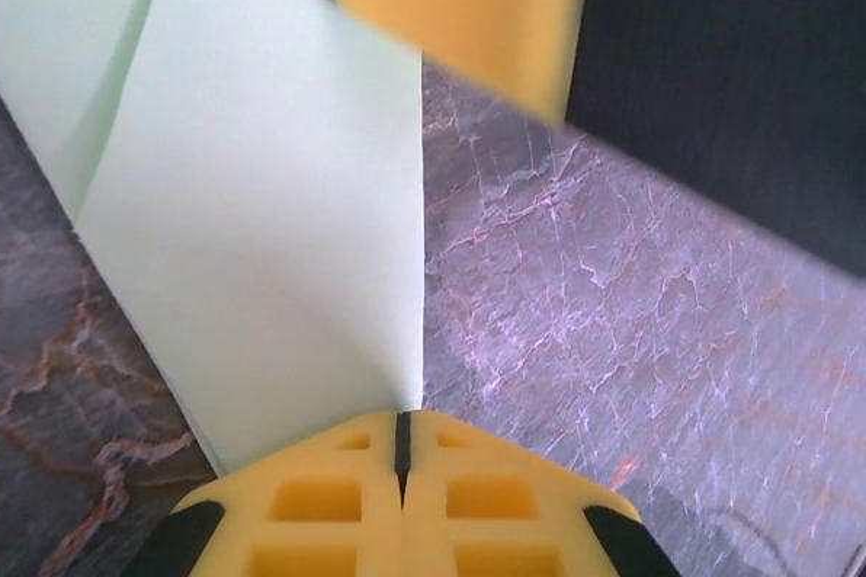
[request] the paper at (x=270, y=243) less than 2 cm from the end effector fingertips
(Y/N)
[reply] N.
